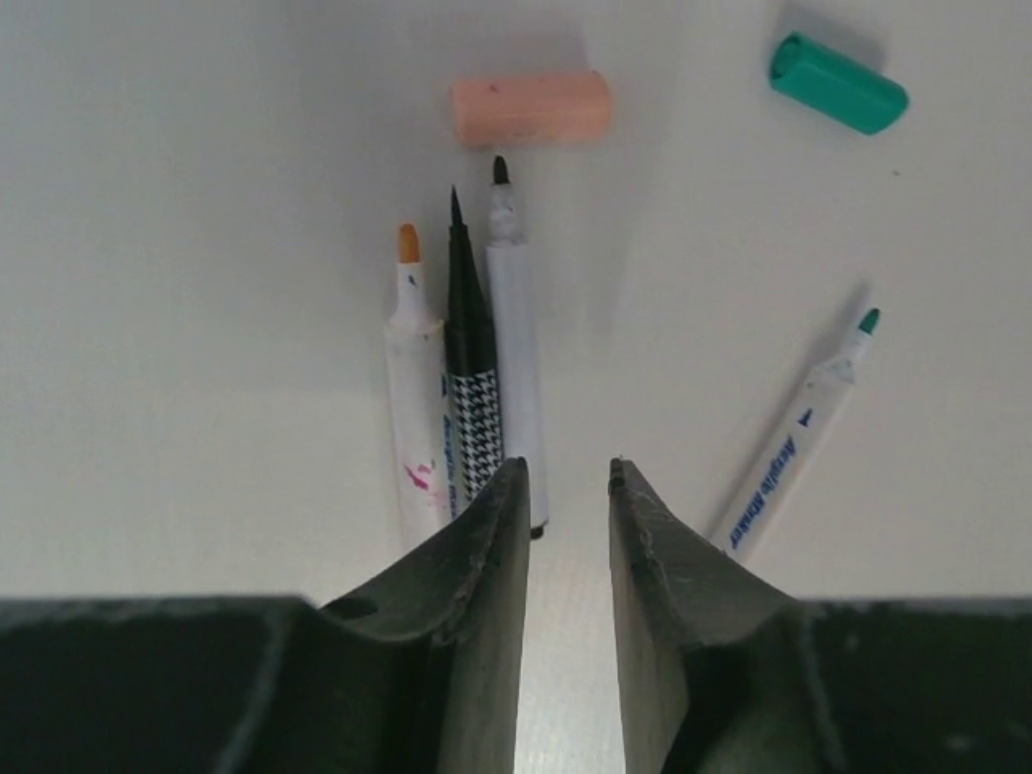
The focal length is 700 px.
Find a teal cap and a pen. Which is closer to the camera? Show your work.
Teal cap: at (816, 76), depth ~ 14.9 cm
Pen: at (831, 379), depth ~ 18.0 cm
Depths: 14.9 < 18.0
Closer: teal cap
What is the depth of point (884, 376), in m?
0.191
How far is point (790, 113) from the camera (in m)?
0.157
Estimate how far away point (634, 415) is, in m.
0.172
